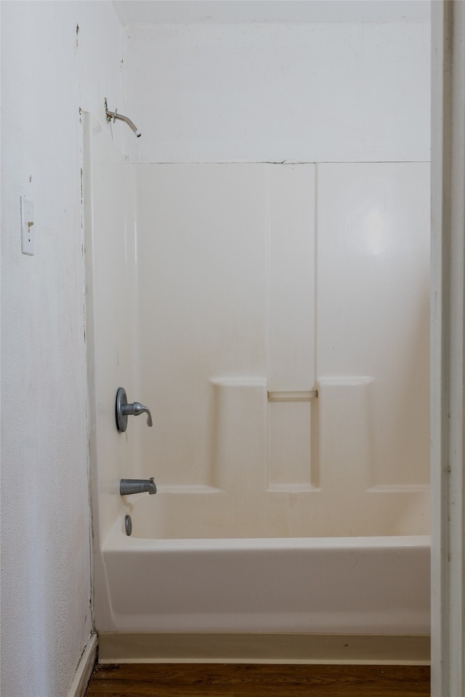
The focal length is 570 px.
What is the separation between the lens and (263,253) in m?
2.45

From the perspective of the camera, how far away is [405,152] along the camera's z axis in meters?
2.44

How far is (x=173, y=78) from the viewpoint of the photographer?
2424 millimetres

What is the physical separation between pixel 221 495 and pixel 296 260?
106 centimetres

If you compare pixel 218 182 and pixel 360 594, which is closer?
pixel 360 594

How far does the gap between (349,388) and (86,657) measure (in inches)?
55.5

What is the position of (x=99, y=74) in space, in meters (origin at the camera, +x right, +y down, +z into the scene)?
(-0.45, -0.94, 1.95)

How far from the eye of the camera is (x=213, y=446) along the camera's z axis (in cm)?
246

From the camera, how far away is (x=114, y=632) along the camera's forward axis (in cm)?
179

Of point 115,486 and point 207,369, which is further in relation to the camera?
point 207,369

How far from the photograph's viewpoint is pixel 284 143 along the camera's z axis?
95.4 inches

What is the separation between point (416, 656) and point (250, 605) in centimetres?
55

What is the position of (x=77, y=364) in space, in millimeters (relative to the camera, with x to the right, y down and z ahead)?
(-446, 47, 1636)

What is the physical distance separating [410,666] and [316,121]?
2074 mm

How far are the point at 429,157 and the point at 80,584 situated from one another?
216cm

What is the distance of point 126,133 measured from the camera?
7.83ft

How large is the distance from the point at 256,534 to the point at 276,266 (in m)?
1.15

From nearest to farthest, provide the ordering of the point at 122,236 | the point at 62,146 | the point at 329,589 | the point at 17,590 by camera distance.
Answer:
the point at 17,590
the point at 62,146
the point at 329,589
the point at 122,236

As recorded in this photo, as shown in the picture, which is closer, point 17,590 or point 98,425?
point 17,590

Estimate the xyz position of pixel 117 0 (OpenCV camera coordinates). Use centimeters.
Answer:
(-45, -135, 221)

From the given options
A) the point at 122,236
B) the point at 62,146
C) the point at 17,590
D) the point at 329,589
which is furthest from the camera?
the point at 122,236

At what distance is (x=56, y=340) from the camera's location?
144 cm

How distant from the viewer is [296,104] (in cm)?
243
